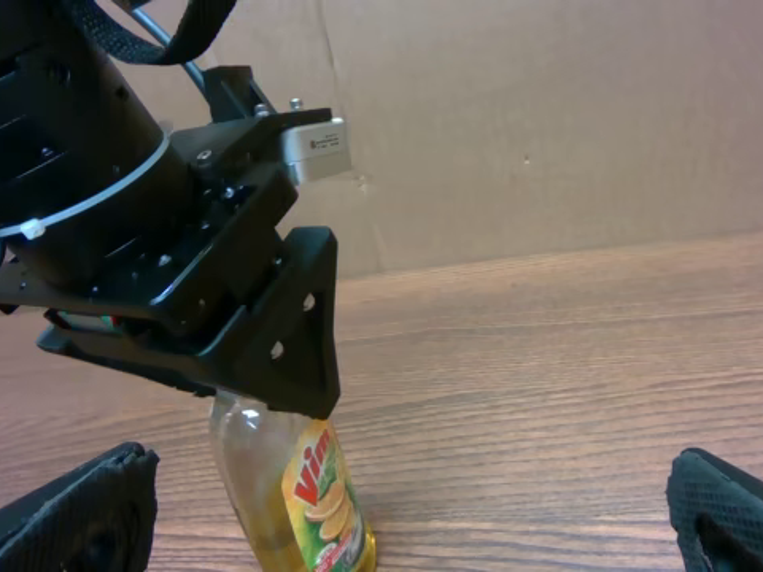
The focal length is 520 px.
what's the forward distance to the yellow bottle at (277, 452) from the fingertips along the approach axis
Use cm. ~9.0 centimetres
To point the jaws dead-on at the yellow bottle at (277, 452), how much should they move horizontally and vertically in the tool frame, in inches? left by 2.4 inches, then down by 3.1 inches
